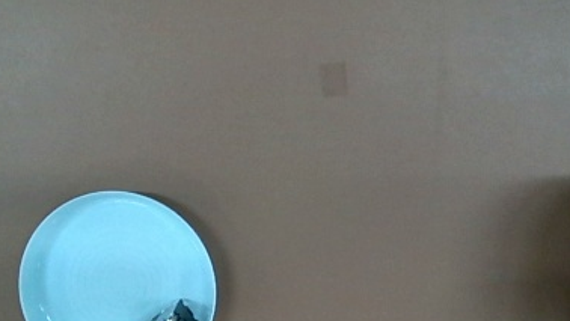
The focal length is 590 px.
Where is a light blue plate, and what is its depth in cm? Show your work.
Location: (113, 258)
Opposite edges: (20, 288), (214, 288)
Apparent size = 214 - 20 = 194 px
True size: about 18.1 cm
Depth = focal length * true size / apparent size = 590 * 18.1 / 194 = 55.0 cm
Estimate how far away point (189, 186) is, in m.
0.541
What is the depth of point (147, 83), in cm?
53.4
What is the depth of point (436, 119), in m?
0.522
